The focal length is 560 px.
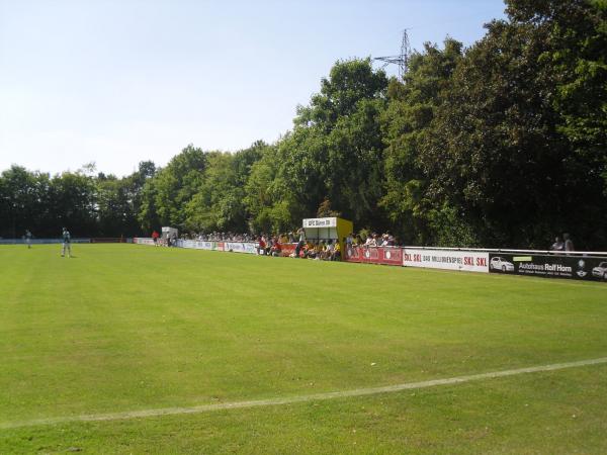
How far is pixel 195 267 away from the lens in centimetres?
2988

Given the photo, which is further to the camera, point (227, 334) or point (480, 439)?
point (227, 334)

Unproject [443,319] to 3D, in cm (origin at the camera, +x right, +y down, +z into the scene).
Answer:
(313, 205, 1259)

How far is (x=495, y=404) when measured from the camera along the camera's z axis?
6.43 metres

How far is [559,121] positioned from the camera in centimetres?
2683

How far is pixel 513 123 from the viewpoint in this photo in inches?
1066

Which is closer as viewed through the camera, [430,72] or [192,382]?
[192,382]

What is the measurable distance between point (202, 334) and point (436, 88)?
30981 millimetres

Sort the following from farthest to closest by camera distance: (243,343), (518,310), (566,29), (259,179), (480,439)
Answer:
1. (259,179)
2. (566,29)
3. (518,310)
4. (243,343)
5. (480,439)

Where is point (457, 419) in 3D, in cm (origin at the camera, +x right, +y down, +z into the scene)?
(163, 203, 596)

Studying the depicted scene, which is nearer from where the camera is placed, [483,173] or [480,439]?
[480,439]

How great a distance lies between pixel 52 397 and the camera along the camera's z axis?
674 cm

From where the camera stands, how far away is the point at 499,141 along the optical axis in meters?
27.2

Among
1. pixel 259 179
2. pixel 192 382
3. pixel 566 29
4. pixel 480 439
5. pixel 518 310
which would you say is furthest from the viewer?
pixel 259 179

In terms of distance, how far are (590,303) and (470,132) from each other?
16.3m

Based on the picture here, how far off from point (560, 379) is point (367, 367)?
259 centimetres

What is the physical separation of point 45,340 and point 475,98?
25.1 m

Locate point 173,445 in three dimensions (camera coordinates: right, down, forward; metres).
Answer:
(-1.21, 2.03, 5.26)

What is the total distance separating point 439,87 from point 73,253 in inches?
1313

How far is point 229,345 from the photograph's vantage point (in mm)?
9820

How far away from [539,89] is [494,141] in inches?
123

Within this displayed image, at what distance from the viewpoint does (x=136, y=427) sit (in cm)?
572

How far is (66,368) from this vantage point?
8172 millimetres
